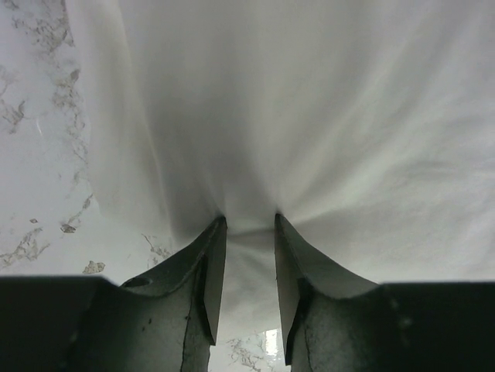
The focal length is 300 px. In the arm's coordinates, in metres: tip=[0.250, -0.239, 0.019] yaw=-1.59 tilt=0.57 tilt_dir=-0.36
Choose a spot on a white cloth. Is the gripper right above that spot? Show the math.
White cloth: at (341, 115)
Going straight down, the gripper lands at: (248, 224)
Offset right in the picture ≈ 0.038 m
Offset up in the picture ≈ 0.053 m
Picture right, in the arm's axes = (cos(yaw), sin(yaw)) = (cos(-1.59), sin(-1.59)) = (-0.019, -1.000)
Picture up, in the arm's axes = (-sin(yaw), cos(yaw)) = (1.000, -0.019)
Move = offset right × picture right + offset up × picture up = 0.038 × (-0.019, -1.000) + 0.053 × (1.000, -0.019) = (0.052, -0.039) m
New position = tip + move = (0.250, -0.239) + (0.052, -0.039) = (0.302, -0.278) m
Length of the move = √(0.052² + (-0.039)²) = 0.065 m
Lined up (within 0.02 m)? 0.065 ≥ 0.02, so no
